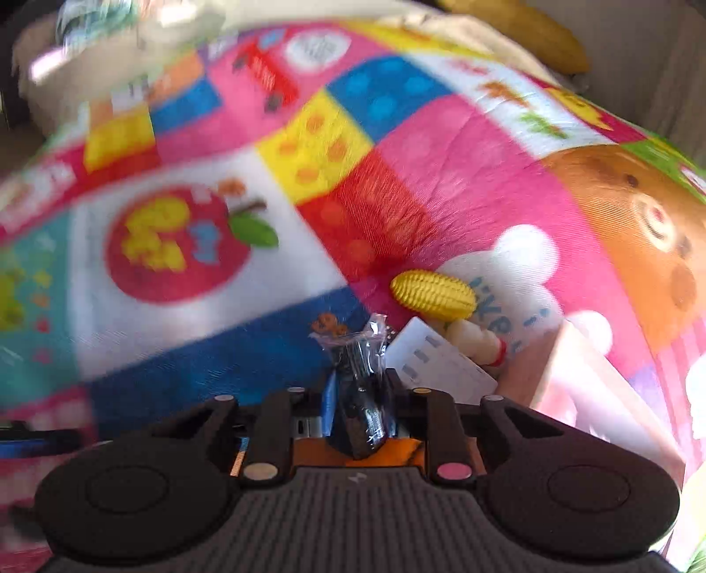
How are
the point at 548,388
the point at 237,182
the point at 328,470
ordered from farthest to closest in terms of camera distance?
the point at 237,182, the point at 548,388, the point at 328,470

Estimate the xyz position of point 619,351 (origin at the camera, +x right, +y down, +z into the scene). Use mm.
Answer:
(215, 44, 204)

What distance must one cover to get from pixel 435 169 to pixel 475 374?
160 millimetres

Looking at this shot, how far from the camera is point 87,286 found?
0.581ft

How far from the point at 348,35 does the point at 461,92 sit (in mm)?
170

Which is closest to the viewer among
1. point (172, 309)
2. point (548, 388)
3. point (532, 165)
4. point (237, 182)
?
point (548, 388)

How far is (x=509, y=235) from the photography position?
0.741ft

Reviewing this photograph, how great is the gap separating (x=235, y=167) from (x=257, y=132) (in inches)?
2.37

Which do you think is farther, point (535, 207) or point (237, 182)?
point (237, 182)

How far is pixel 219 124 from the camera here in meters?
0.325

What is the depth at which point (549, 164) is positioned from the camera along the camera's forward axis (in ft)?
0.685

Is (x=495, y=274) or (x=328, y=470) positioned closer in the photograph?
(x=328, y=470)

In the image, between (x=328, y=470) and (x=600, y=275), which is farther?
(x=600, y=275)

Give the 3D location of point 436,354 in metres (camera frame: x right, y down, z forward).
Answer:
(0.051, 0.037, 0.207)

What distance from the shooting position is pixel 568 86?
1.821 feet

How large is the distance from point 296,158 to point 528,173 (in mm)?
215

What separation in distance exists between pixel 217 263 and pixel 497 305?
0.212 m

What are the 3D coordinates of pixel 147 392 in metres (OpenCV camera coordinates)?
(-0.121, 0.055, 0.157)

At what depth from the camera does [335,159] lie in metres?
0.287

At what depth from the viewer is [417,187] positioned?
25.4 cm

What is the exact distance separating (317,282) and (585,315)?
21.0 cm

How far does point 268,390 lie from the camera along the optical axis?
18.3cm

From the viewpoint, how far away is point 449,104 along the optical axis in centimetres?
23.9
